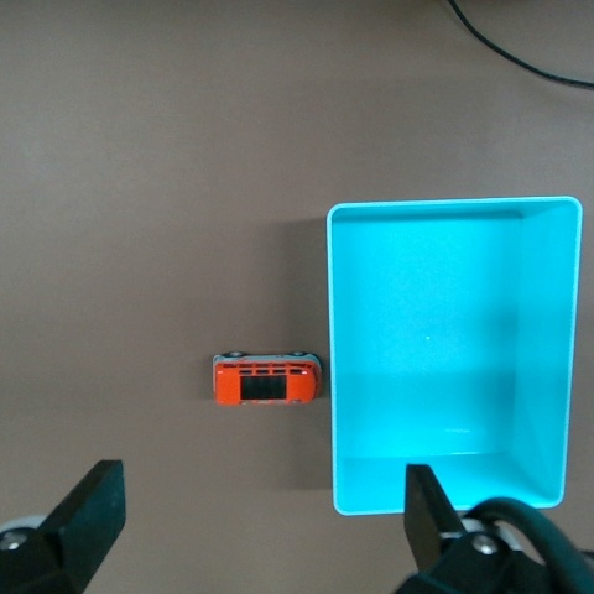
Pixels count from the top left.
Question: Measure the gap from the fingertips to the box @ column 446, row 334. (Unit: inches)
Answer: 17.5 in.

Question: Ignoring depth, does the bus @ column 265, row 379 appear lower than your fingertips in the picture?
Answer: No.

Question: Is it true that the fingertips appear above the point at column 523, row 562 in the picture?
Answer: Yes.

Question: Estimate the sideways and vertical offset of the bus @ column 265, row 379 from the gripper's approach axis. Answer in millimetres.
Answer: Left 23 mm and down 69 mm.

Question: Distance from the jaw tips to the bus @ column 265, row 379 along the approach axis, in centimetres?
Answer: 35.3 cm.

